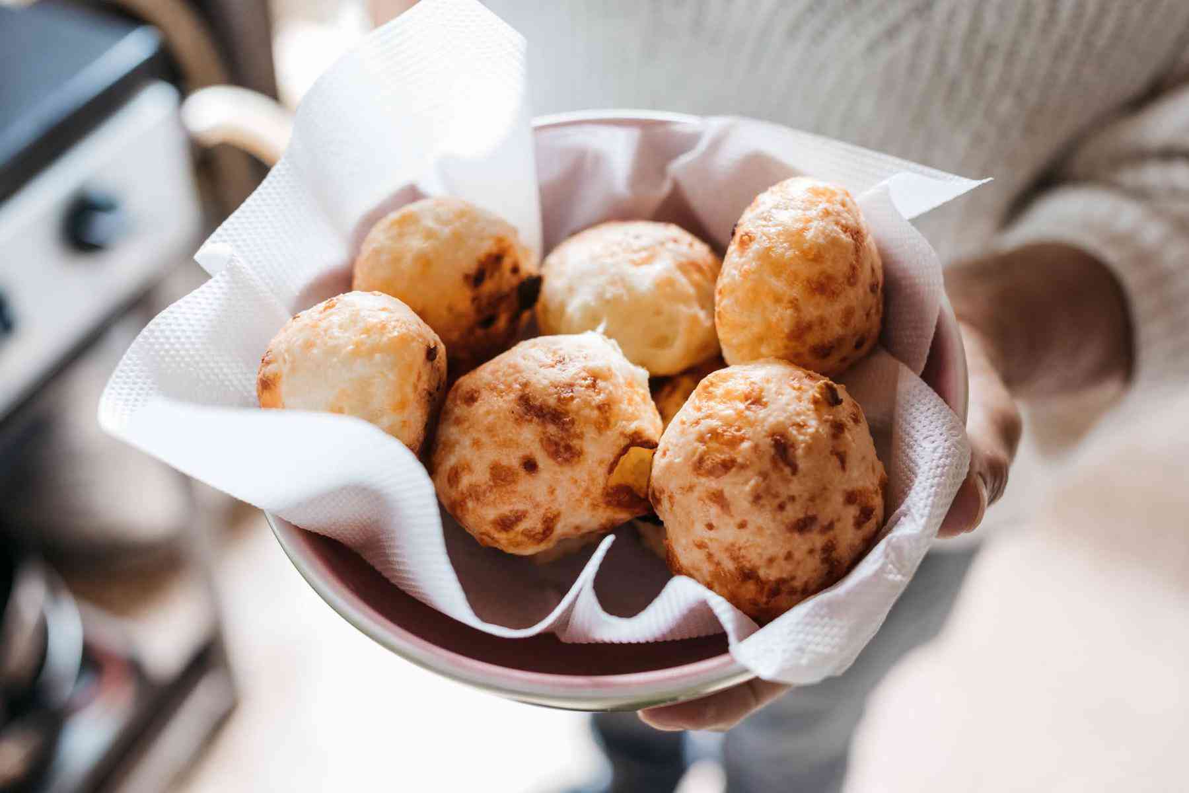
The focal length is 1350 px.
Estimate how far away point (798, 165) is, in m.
0.40
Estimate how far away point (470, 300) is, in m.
0.36
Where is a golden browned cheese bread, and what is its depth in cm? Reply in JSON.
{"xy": [768, 486], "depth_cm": 32.4}
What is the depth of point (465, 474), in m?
0.34
